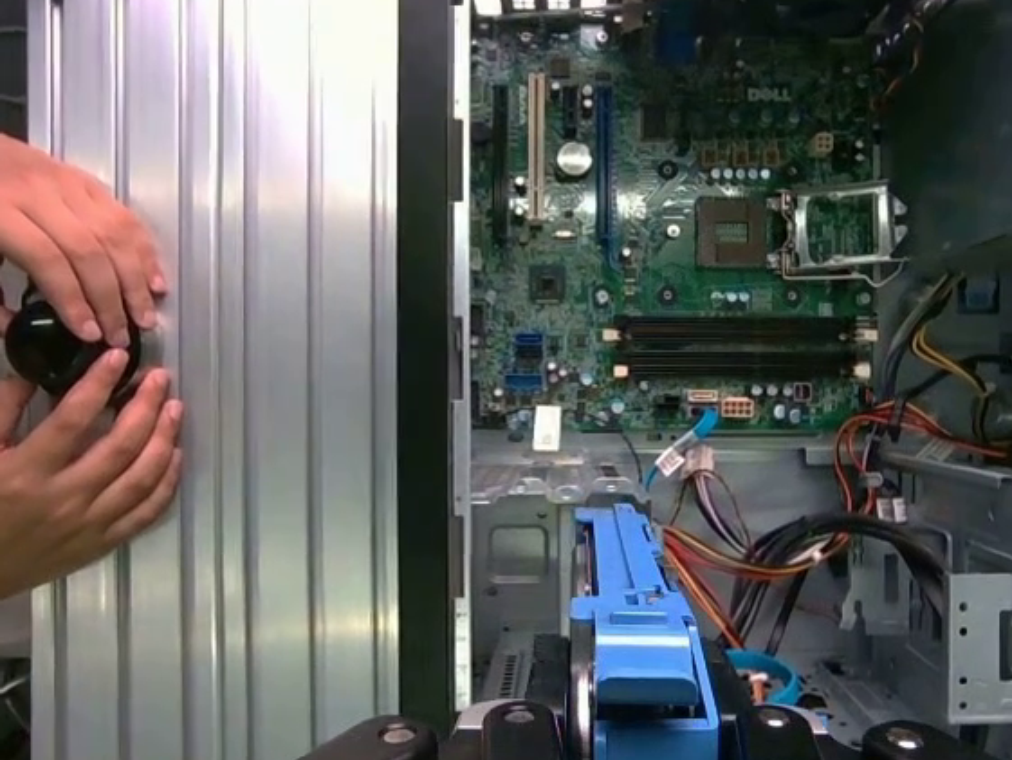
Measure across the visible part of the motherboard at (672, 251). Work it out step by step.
Actual span ≈ 22.6 cm
Endpoints: (671, 427), (675, 48)
Span in pixels = √((675 − 671)² + (427 − 48)²) = 379 px
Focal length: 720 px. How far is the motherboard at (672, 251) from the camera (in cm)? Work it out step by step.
Distance from the camera = focal length × actual span ÷ span in pixels = 720 × 22.6 ÷ 379 = 42.9 cm
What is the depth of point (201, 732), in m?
0.438
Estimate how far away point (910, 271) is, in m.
0.418
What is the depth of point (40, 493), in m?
0.381
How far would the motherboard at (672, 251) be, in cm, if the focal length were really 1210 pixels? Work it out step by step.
Distance from the camera = focal length × actual span ÷ span in pixels = 1210 × 22.6 ÷ 379 = 72.2 cm
